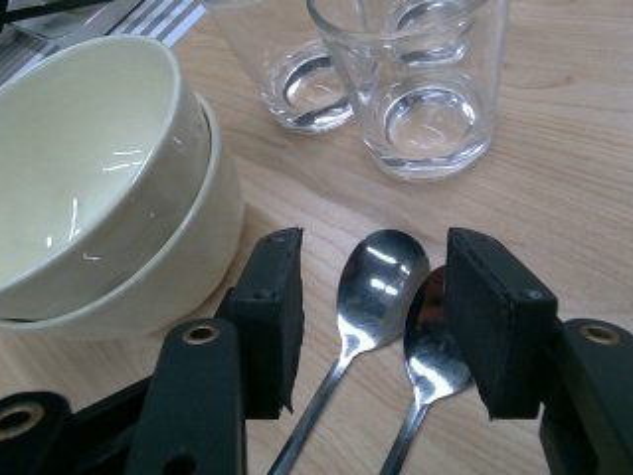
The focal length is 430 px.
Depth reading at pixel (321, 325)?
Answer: 7.3 inches
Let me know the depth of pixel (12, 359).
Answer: 9.2 inches
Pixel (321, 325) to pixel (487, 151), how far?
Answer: 4.5 inches
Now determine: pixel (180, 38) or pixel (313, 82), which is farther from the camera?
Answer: pixel (180, 38)
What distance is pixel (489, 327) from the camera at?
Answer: 3.0 inches
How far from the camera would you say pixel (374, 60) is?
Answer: 5.8 inches
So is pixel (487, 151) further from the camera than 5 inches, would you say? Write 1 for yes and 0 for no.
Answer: 1
